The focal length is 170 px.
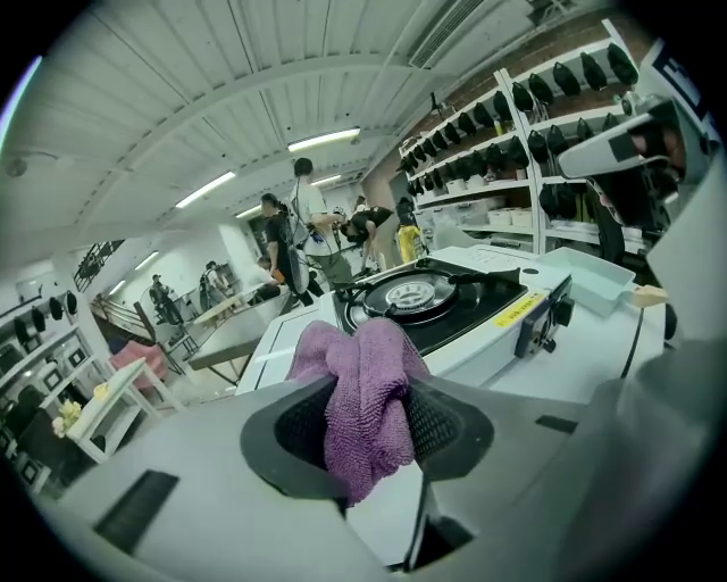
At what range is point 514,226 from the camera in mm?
1331

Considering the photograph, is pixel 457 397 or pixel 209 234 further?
pixel 209 234

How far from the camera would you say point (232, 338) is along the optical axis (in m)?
0.817

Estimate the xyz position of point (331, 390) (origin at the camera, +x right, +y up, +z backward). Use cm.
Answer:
(-1.6, -5.1, -7.6)

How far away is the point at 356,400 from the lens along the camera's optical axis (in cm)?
7.3

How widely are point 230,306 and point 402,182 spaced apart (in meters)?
3.781

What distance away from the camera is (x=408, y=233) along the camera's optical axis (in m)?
0.419

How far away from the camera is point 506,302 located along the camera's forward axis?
0.153 m

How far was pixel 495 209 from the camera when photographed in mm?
1618

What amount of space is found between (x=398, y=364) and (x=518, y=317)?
139 mm

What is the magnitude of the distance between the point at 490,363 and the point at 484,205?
2.185m

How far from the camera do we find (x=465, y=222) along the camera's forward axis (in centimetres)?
189.9

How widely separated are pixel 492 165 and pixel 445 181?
816 mm

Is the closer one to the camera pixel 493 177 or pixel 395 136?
pixel 493 177

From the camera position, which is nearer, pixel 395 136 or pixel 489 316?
pixel 489 316

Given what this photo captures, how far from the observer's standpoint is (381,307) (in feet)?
0.758

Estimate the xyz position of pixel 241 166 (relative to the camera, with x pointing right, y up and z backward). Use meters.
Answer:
(-2.453, 2.446, -2.606)
